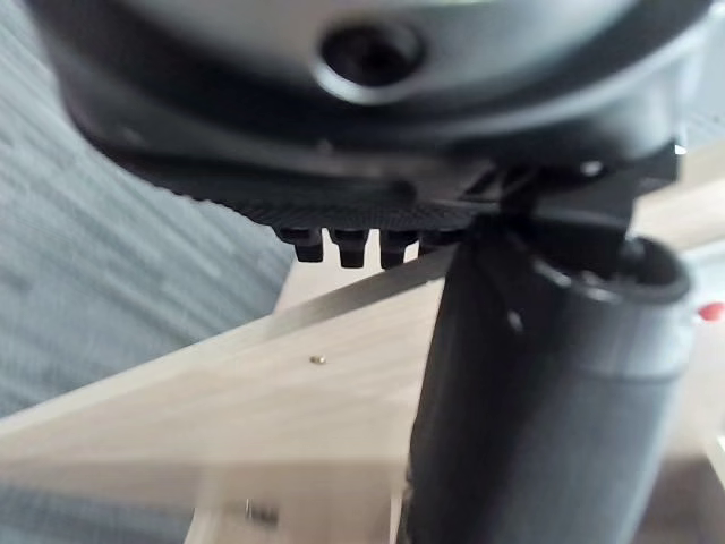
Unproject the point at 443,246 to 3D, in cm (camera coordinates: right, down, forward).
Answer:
(2.0, -1.3, 10.1)

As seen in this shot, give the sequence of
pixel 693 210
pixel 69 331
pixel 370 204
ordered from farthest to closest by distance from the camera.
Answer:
pixel 69 331
pixel 693 210
pixel 370 204

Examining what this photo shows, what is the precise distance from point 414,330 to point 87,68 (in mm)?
105

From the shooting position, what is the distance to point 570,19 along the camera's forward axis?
0.039m

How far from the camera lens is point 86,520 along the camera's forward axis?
0.558 meters

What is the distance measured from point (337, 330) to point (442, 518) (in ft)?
0.238

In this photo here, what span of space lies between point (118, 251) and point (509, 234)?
92.8cm

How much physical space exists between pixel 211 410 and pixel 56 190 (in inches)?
32.34

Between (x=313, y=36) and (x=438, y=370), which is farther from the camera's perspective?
(x=438, y=370)

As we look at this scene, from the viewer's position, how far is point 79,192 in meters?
0.727

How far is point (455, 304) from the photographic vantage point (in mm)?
63

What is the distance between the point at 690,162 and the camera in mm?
105

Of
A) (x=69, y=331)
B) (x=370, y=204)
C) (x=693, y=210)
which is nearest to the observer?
(x=370, y=204)

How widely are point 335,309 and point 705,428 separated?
1.253ft

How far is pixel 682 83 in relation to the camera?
1.60 inches

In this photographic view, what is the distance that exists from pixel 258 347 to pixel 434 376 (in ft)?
0.261

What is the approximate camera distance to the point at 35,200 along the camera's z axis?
647 mm

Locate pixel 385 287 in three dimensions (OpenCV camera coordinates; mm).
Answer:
(3, -1, 111)

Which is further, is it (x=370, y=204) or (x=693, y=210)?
(x=693, y=210)

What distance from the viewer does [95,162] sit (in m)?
0.776

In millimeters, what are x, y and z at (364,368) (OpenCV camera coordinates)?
(-6, 34, 148)

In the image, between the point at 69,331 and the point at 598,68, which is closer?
the point at 598,68

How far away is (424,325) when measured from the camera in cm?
12.0
